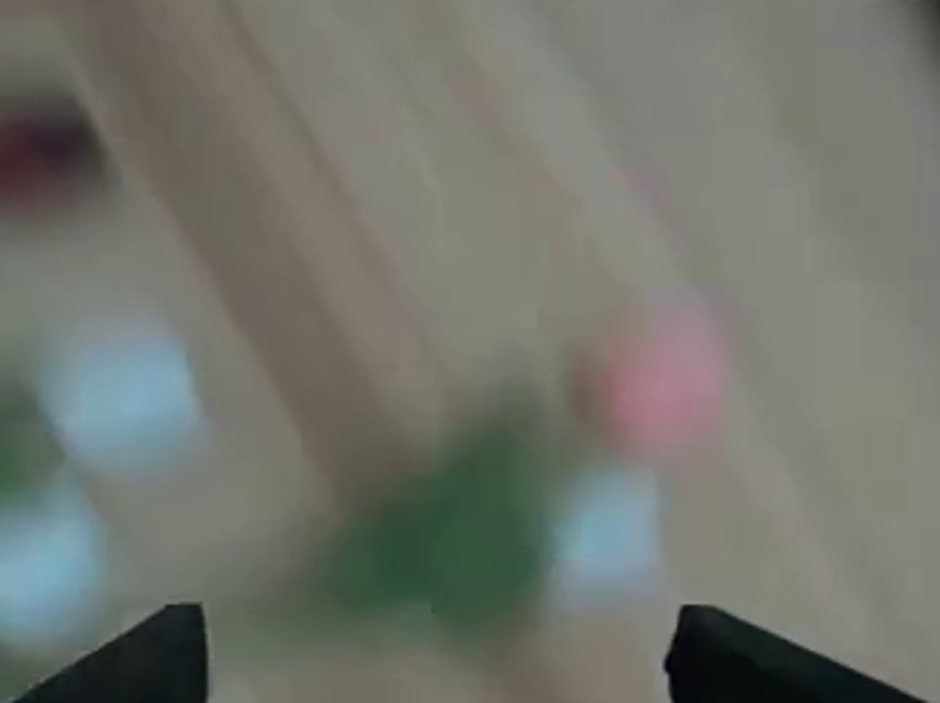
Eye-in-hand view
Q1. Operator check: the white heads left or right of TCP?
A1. Should be left.

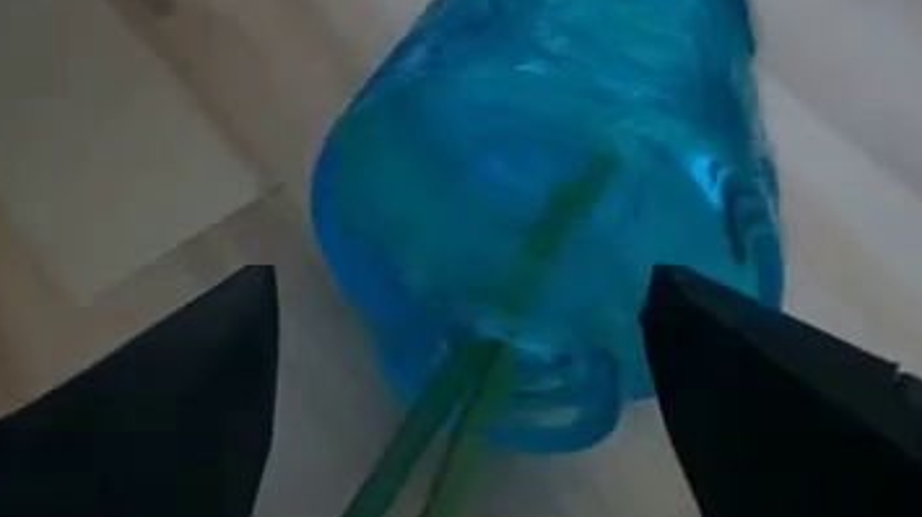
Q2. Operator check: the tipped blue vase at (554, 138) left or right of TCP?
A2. Should be right.

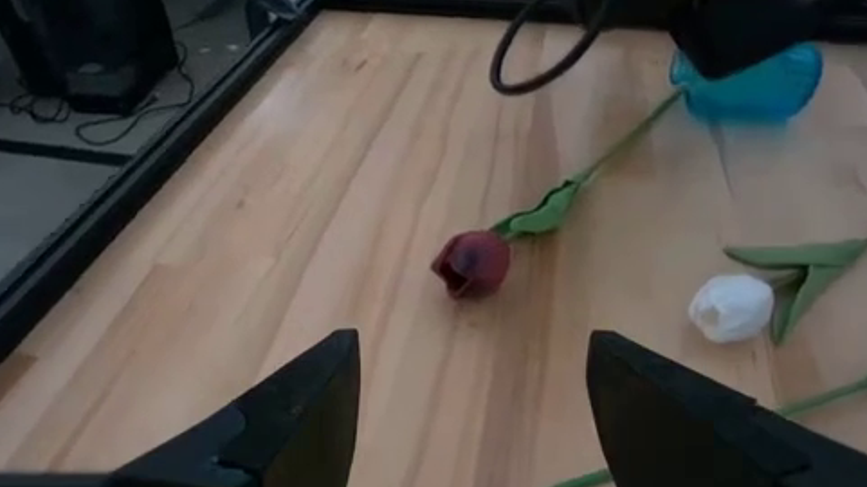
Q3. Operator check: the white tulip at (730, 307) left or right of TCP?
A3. Should be right.

